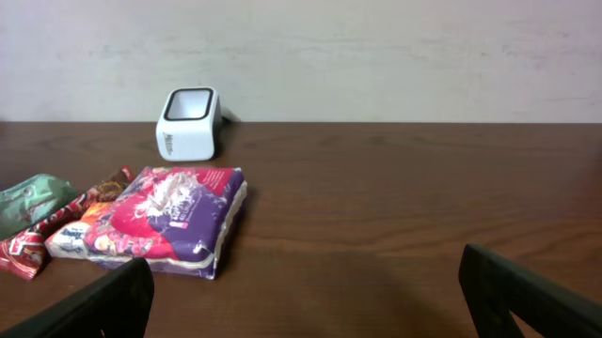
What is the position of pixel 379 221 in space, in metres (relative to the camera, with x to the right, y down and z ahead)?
(0.096, 0.063, 0.360)

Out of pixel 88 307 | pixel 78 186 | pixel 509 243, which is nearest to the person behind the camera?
pixel 88 307

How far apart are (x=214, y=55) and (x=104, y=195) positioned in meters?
0.318

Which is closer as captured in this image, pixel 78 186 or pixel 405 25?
pixel 78 186

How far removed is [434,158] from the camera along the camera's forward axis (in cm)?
48.0

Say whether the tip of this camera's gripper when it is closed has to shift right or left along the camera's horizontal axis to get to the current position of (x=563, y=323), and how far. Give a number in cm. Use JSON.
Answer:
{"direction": "right", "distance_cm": 5.2}

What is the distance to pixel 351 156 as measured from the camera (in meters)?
0.492

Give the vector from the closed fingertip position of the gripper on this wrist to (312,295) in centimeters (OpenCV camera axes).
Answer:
(1.3, 8.1, 18.2)

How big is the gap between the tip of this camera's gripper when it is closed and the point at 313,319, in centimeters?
18.8

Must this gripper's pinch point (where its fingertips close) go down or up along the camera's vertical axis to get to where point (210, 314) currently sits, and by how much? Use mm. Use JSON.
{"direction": "down", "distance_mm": 93}

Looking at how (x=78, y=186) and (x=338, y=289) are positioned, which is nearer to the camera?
(x=338, y=289)

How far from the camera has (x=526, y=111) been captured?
0.569 meters

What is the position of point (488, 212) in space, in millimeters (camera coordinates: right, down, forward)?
(230, 54, 367)

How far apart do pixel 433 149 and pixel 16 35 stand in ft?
2.586

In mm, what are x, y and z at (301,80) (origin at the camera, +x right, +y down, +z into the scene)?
(6, -164, 571)

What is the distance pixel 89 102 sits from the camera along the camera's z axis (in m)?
0.629

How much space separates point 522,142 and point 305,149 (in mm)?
374

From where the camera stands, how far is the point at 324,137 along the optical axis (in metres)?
0.551

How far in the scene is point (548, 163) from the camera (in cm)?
45.8

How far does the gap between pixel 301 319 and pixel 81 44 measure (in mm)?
630

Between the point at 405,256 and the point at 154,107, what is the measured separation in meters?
0.554

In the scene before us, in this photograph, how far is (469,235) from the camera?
13.19 inches

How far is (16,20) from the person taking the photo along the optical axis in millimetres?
557

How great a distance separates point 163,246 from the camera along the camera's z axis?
10.51 inches

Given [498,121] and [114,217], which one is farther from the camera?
[498,121]

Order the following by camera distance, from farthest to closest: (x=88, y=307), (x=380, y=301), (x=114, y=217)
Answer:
(x=114, y=217)
(x=380, y=301)
(x=88, y=307)

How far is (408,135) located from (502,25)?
9.10 inches
